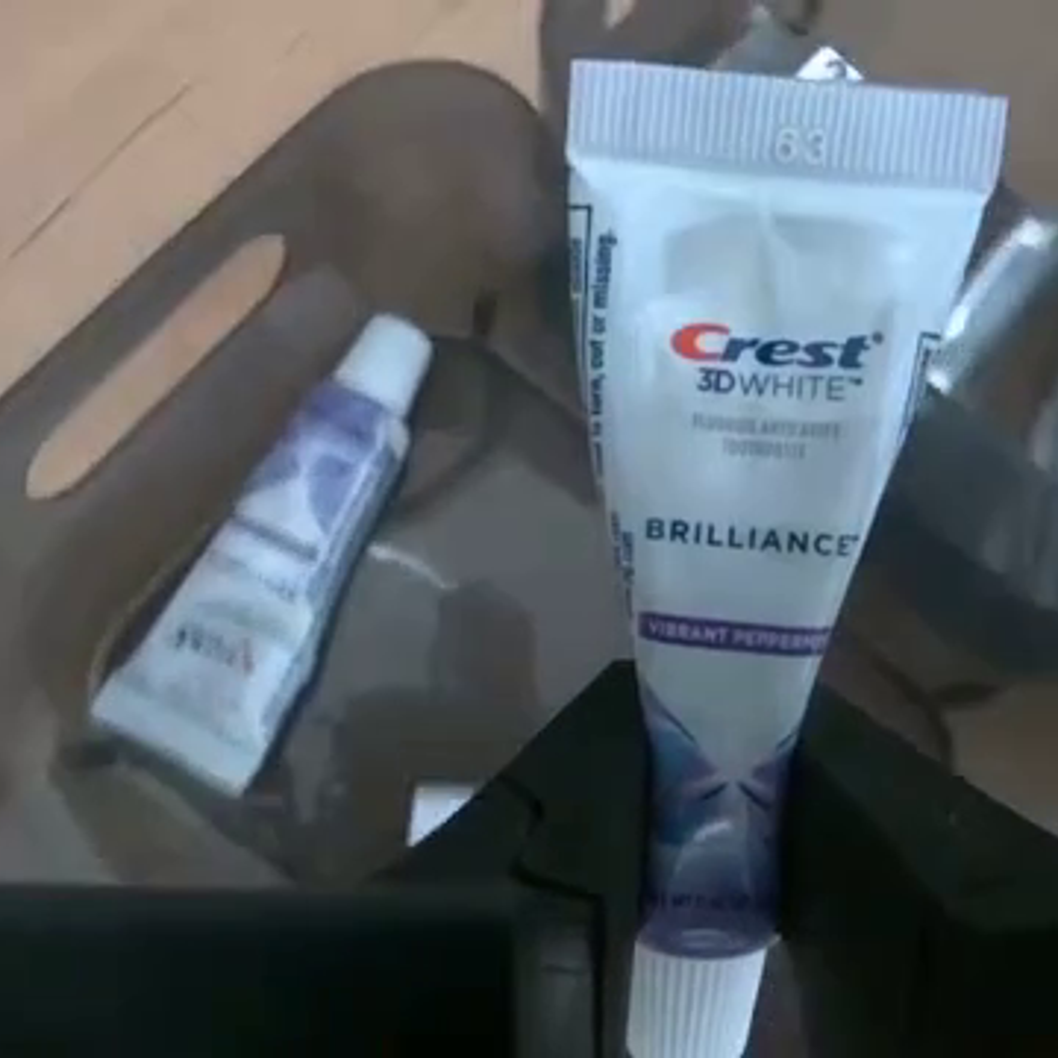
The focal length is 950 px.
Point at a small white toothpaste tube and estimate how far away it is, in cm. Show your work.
Position in the image: (201, 692)
Opposite edges: (162, 755), (413, 399)
Apparent size = √((413 − 162)² + (755 − 399)²) = 436 px
Real size ≈ 8.8 cm
Depth = focal length × real size / apparent size = 950 × 8.8 / 436 = 19.2 cm
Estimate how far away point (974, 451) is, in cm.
17.0
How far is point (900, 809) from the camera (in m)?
0.068
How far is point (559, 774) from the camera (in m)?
0.075
